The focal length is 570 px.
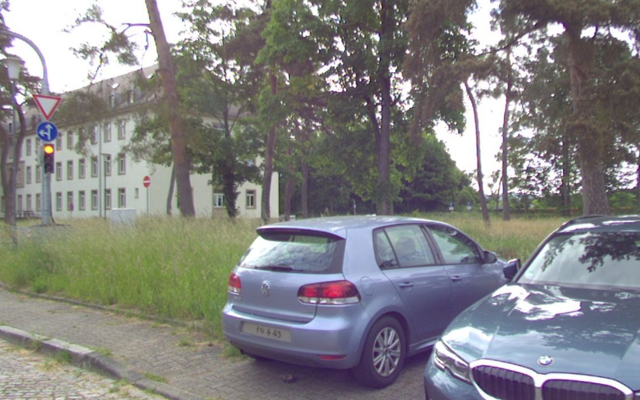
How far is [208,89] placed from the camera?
32436 mm

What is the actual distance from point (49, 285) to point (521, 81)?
28.3 ft

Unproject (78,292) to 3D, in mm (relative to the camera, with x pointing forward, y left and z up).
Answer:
(9558, 3866, -1450)

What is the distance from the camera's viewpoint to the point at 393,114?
26286mm

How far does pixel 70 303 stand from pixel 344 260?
244 inches

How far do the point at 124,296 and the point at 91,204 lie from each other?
198 feet

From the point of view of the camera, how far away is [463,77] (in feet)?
27.0

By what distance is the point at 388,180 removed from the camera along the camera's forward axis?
2418 centimetres

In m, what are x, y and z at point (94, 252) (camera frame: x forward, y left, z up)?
(10.45, 3.95, -0.90)

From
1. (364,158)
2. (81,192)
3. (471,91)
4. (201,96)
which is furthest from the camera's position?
(81,192)

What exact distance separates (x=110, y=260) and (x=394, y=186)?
18.2 m

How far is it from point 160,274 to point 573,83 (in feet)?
33.6

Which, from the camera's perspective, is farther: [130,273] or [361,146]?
[361,146]

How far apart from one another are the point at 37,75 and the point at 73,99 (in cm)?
1858

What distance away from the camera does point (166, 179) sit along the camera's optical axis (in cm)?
5833

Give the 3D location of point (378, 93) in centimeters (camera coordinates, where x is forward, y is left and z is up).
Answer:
(2461, -254, 447)

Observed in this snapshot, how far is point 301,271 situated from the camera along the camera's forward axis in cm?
486

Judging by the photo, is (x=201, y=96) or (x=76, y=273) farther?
(x=201, y=96)

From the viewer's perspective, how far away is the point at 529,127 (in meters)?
53.7

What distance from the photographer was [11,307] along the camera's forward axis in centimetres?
980

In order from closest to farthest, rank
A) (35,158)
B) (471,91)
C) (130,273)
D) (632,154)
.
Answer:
(471,91), (130,273), (632,154), (35,158)

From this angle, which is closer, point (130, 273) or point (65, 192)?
point (130, 273)

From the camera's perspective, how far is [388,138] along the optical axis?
79.5ft
